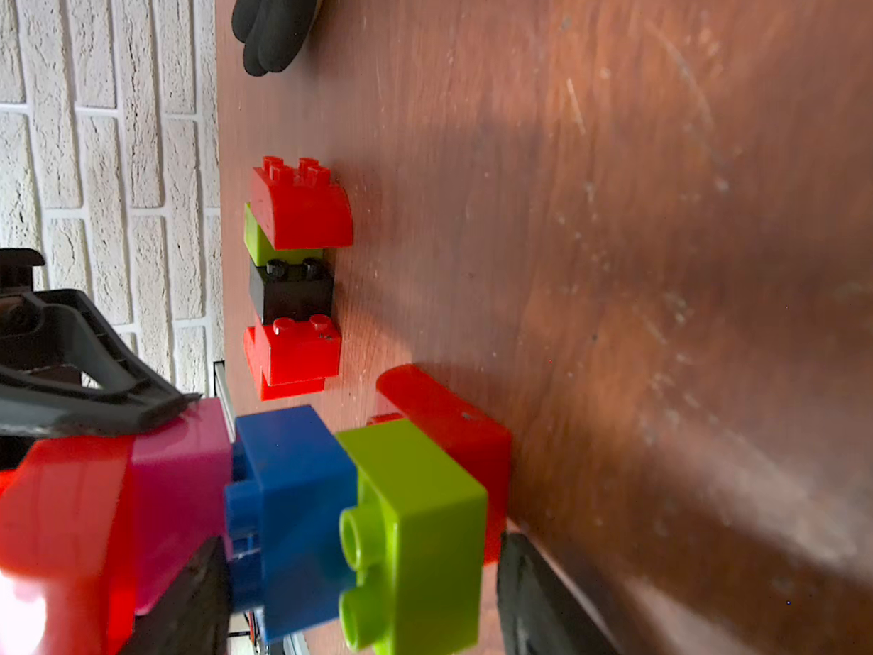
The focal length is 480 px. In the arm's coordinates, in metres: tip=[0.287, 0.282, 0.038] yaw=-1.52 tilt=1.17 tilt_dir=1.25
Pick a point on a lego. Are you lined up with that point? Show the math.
Lego: at (291, 492)
Spot straight below the gripper: (372, 563)
Offset right in the image ~ -0.004 m
Offset up in the image ~ 0.016 m
Image right, in the arm's axes = (cos(yaw), sin(yaw)) = (cos(-1.52), sin(-1.52)) = (0.051, -0.999)
Image up, in the arm's axes = (-sin(yaw), cos(yaw)) = (0.999, 0.051)
Move = offset right * image right + offset up * image up = -0.004 * (0.051, -0.999) + 0.016 * (0.999, 0.051) = (0.016, 0.005) m
Goal = tip + move = (0.287, 0.282) + (0.016, 0.005) = (0.303, 0.287) m
Length of the move = sqrt(0.016**2 + 0.005**2) = 0.017 m
Lined up (within 0.02 m)? 0.017 < 0.02, so yes
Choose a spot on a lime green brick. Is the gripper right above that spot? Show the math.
Lime green brick: at (414, 524)
Spot straight below the gripper: (372, 563)
Offset right in the image ~ 0.012 m
Offset up in the image ~ 0.013 m
Image right, in the arm's axes = (cos(yaw), sin(yaw)) = (cos(-1.52), sin(-1.52)) = (0.051, -0.999)
Image up, in the arm's axes = (-sin(yaw), cos(yaw)) = (0.999, 0.051)
Move = offset right * image right + offset up * image up = 0.012 * (0.051, -0.999) + 0.013 * (0.999, 0.051) = (0.014, -0.011) m
Goal = tip + move = (0.287, 0.282) + (0.014, -0.011) = (0.301, 0.271) m
Length of the move = sqrt(0.014**2 + (-0.011)**2) = 0.018 m
Lined up (within 0.02 m)? 0.018 < 0.02, so yes
